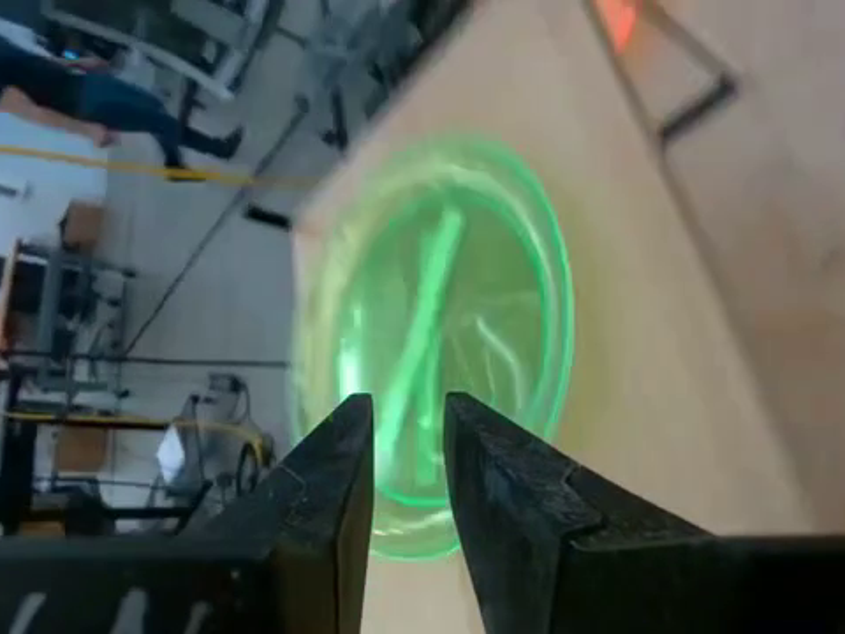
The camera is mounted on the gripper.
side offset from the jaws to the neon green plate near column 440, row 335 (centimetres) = right by 1.8
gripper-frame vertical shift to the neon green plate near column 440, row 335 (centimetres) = down by 2.2
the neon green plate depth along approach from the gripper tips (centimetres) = 10.2
